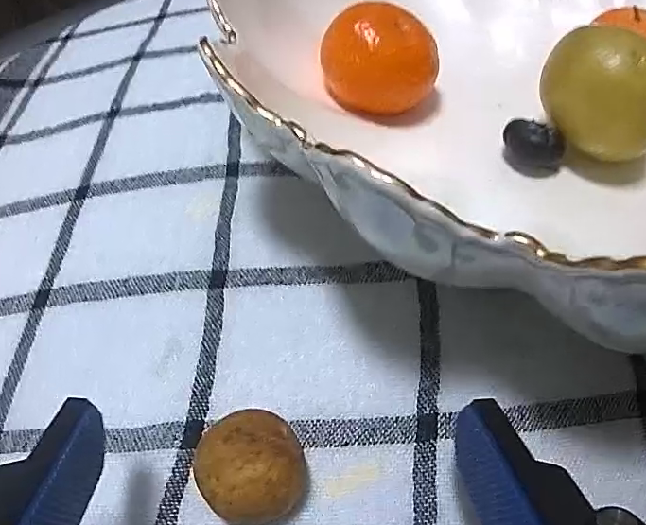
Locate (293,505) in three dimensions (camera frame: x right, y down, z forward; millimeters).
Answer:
(-6, 58, 130)

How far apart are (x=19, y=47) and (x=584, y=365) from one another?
56.6 centimetres

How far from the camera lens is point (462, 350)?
157mm

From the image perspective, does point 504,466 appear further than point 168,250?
No

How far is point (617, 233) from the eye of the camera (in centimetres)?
17.0

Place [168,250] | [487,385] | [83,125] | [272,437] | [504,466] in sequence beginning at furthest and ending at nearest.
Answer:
[83,125] → [168,250] → [487,385] → [272,437] → [504,466]

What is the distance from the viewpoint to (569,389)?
144 mm

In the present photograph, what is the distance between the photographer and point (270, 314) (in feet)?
0.555

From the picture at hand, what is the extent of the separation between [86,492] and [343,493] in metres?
0.062

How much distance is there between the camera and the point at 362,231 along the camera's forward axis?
0.128 meters

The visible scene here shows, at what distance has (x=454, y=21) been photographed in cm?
26.3

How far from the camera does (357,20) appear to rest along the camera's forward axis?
199 millimetres

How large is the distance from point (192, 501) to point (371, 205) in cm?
8.3

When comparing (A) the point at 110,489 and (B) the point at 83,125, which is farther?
(B) the point at 83,125

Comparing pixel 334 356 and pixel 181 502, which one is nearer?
pixel 181 502

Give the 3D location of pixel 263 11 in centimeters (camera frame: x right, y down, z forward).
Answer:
(-2.1, -9.3, 20.2)

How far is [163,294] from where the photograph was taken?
0.177 meters

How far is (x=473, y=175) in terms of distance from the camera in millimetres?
194

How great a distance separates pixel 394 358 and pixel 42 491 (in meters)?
0.102

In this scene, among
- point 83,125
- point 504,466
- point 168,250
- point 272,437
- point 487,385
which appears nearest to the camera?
point 504,466

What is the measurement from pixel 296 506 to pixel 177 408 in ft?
0.140

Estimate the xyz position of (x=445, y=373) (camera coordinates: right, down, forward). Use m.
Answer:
(0.033, 0.030, 0.152)

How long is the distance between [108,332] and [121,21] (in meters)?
0.243
